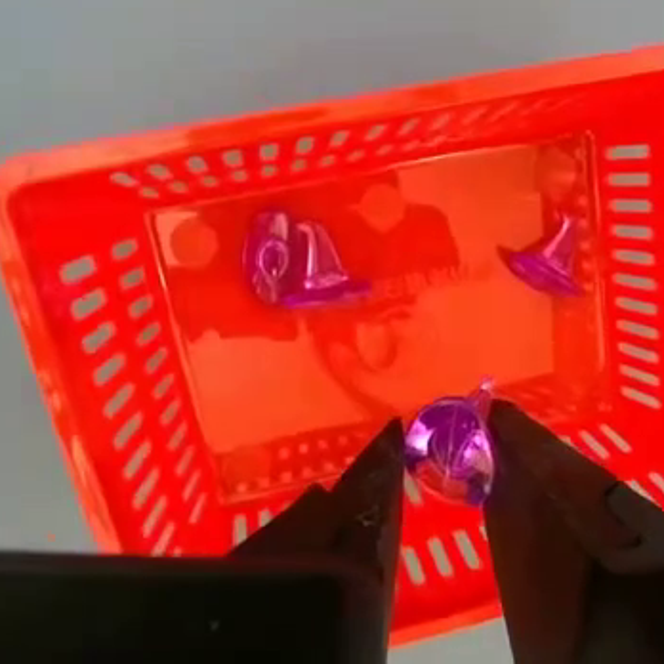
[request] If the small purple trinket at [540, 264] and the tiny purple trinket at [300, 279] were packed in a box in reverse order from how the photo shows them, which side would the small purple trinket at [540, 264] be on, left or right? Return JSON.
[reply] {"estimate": "left"}
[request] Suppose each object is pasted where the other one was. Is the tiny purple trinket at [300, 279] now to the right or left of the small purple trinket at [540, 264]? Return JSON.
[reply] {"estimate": "right"}
